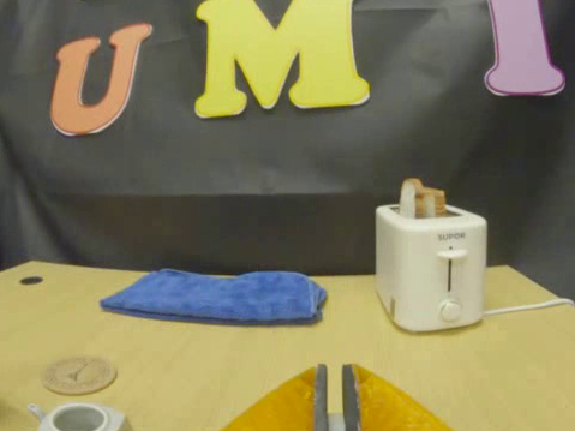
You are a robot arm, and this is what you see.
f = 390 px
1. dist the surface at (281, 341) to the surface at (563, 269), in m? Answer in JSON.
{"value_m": 0.56}
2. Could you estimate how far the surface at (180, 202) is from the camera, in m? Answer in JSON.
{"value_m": 0.80}
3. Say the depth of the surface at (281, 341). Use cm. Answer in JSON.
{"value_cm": 50}
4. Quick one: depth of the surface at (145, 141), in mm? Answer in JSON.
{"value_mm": 820}
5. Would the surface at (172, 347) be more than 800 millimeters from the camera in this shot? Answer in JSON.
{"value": false}
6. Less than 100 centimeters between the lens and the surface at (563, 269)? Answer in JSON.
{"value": true}
